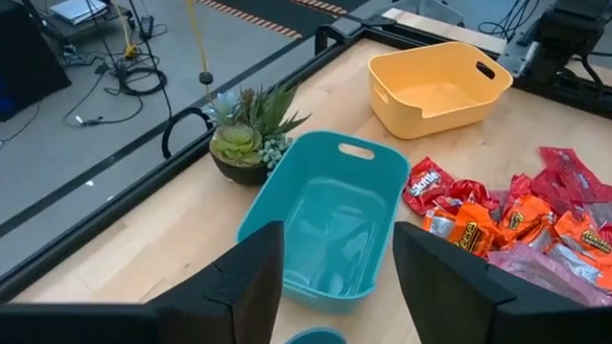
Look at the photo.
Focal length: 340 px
Question: Find the distance between the spot at pixel 391,69 and the camera. A rough figure will do. Answer in a sentence.
Answer: The spot at pixel 391,69 sits about 58cm away.

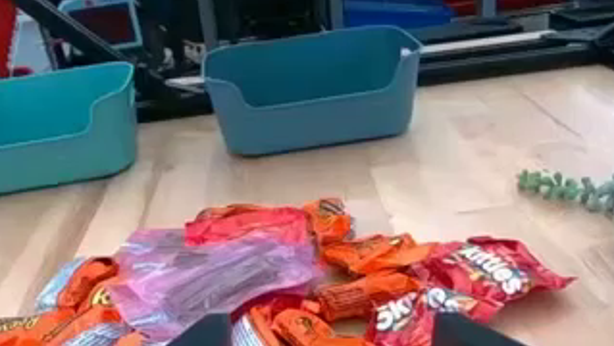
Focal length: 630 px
Question: Find the distance between the spot at pixel 333,250 and the camera. A rough figure will do. Answer in a sentence.
Answer: The spot at pixel 333,250 sits about 39cm away.

